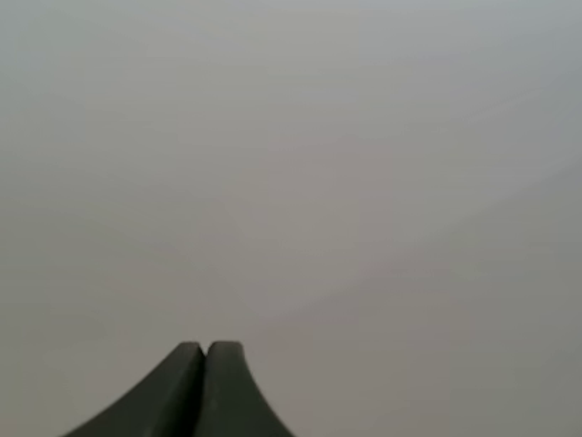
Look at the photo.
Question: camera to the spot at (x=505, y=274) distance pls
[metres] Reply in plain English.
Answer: That's 0.394 metres.

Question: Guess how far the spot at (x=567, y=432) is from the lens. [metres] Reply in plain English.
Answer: It's about 0.429 metres away.

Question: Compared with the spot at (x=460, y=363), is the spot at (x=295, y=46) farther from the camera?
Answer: no

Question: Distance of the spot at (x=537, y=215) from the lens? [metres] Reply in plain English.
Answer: Roughly 0.384 metres from the viewpoint.

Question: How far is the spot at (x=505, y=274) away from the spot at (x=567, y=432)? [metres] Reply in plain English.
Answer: They're about 0.143 metres apart.

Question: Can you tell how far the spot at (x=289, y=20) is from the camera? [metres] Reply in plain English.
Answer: 0.343 metres.

